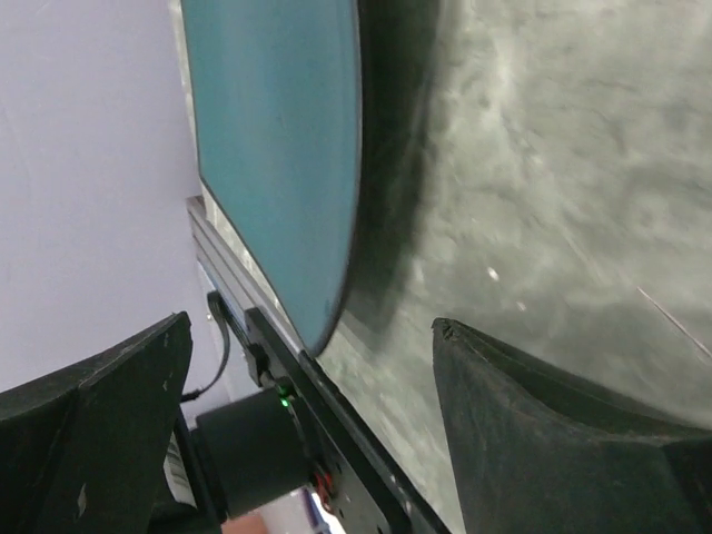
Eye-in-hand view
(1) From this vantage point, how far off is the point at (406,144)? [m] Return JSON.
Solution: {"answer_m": 0.145}
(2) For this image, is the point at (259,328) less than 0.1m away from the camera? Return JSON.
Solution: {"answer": false}
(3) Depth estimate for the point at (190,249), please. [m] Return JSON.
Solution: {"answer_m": 0.534}
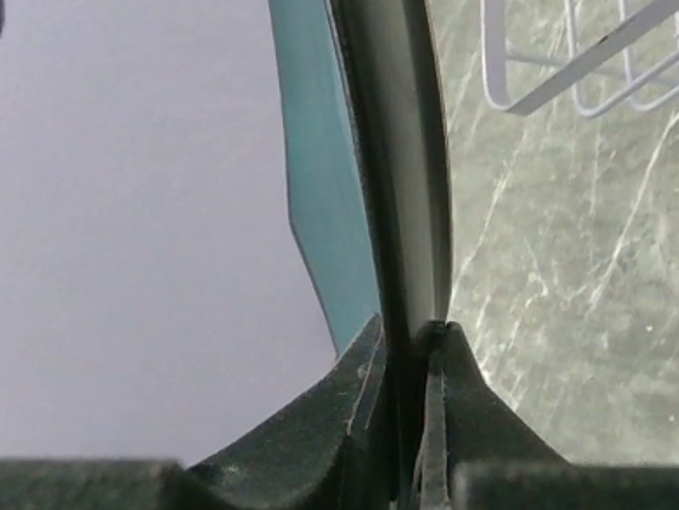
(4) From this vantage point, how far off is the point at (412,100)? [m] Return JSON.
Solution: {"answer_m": 0.112}
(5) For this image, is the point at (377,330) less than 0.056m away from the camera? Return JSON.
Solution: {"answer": false}
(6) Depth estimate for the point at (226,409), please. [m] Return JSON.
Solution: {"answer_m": 0.741}
